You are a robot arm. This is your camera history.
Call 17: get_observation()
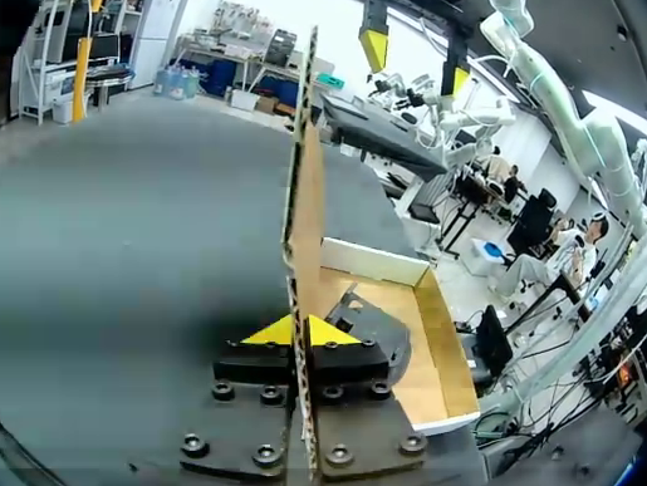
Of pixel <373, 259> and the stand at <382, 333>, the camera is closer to the stand at <382, 333>.
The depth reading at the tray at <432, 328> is 26.8 centimeters.
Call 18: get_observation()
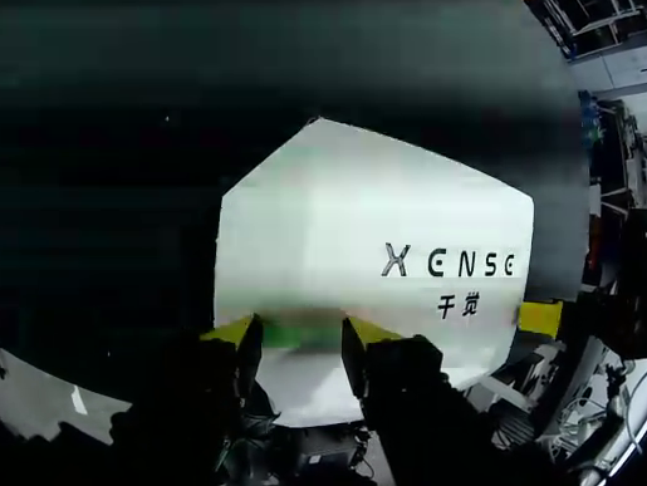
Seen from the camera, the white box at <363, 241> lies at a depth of 11.6 centimeters.
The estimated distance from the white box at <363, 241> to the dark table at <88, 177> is 15.5 centimeters.
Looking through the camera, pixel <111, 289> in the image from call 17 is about 16.5 centimeters away.
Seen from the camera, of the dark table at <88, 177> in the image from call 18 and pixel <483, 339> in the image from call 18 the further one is pixel <483, 339> in the image from call 18.
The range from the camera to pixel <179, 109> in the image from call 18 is 11.8 centimeters.
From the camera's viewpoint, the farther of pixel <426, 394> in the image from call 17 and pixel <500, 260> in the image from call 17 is pixel <500, 260> in the image from call 17.
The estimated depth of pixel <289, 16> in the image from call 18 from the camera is 13.0 centimeters.
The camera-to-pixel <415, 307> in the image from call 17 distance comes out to 30.2 centimeters.
